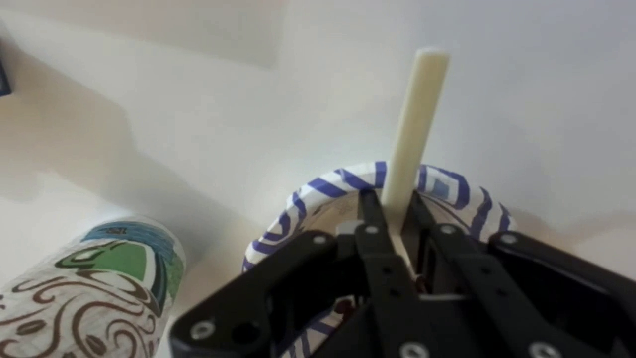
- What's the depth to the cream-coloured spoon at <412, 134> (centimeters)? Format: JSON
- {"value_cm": 13.9}
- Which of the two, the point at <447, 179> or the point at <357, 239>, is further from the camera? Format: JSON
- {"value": "point at <447, 179>"}
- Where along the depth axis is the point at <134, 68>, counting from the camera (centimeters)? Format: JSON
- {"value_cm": 18.4}
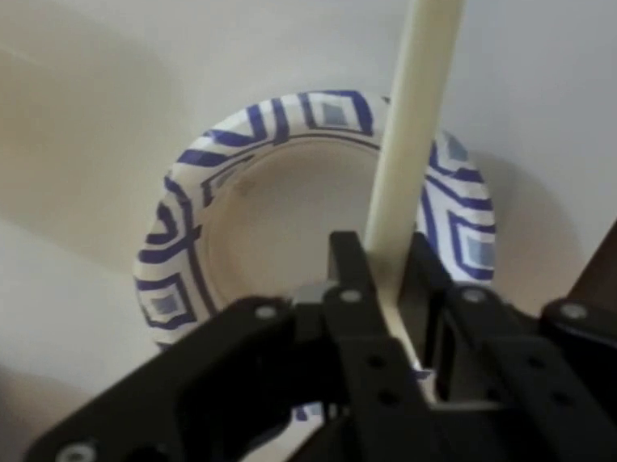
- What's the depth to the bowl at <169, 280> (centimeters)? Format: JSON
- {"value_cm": 23.9}
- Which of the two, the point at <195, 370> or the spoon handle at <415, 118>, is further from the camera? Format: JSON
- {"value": "spoon handle at <415, 118>"}
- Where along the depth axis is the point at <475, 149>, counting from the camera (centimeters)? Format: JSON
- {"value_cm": 27.4}
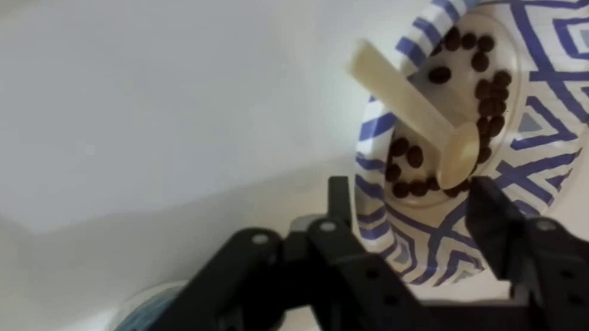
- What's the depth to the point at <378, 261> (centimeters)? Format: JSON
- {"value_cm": 9.9}
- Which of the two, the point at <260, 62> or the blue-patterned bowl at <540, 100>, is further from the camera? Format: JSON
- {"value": "blue-patterned bowl at <540, 100>"}
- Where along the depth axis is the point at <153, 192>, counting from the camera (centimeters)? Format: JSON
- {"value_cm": 16.0}
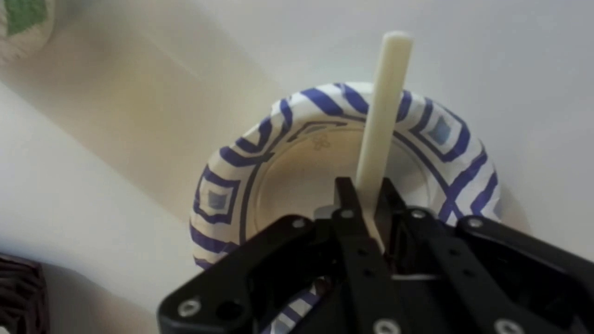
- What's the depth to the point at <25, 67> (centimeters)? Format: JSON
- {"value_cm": 16.2}
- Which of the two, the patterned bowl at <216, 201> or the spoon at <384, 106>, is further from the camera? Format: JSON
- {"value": "patterned bowl"}
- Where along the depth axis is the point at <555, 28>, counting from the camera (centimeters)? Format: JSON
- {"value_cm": 16.5}
